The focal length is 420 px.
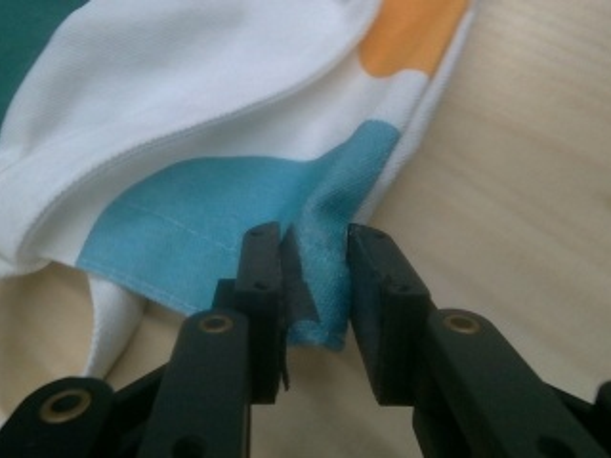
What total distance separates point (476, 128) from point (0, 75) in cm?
18.6

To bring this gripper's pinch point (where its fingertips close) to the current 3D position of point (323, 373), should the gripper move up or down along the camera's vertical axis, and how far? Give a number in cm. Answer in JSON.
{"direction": "down", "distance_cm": 3.5}

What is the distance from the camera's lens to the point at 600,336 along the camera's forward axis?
0.429 feet

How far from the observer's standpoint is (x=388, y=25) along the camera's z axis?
0.169m

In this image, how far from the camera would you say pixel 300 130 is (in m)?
0.151

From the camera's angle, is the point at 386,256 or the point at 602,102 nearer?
the point at 386,256

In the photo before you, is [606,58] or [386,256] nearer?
[386,256]

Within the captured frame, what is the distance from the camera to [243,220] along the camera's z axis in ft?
0.416

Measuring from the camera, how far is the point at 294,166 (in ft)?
0.466

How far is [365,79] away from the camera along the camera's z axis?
0.529ft

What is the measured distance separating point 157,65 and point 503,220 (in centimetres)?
13.9

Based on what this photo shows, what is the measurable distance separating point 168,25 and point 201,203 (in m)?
0.081

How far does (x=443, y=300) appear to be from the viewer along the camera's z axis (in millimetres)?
132

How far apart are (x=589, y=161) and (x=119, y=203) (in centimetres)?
16.0

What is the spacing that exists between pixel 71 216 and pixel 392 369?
0.342 feet

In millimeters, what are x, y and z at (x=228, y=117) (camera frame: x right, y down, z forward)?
(-27, -38, 141)

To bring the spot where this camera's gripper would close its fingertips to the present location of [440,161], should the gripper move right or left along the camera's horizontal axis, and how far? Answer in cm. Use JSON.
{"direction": "right", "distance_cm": 4.6}

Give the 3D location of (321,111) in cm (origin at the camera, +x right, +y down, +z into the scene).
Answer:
(0.6, -4.4, 15.5)

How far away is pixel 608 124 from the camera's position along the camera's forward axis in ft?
0.509

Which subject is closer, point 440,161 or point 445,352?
point 445,352

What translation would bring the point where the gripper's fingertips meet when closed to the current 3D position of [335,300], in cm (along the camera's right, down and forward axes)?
(0.6, 1.0, -1.7)

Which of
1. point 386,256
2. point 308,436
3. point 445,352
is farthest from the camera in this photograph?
point 308,436

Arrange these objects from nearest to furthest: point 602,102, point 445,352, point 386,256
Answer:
1. point 445,352
2. point 386,256
3. point 602,102

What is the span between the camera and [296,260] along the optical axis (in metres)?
0.100

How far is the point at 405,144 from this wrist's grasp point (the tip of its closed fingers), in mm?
51

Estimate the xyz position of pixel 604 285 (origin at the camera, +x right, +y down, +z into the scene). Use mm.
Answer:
(93, 18, 136)

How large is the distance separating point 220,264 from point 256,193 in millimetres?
29
